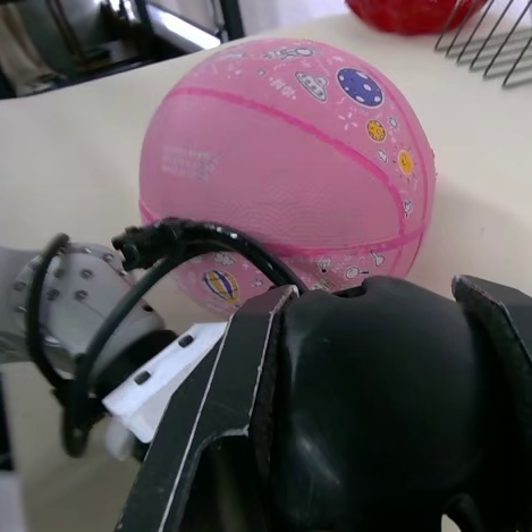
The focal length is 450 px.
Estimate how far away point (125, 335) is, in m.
0.205
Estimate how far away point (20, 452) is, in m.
0.261
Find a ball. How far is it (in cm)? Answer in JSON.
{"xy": [285, 142], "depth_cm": 20.8}
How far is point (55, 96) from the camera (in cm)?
63.4
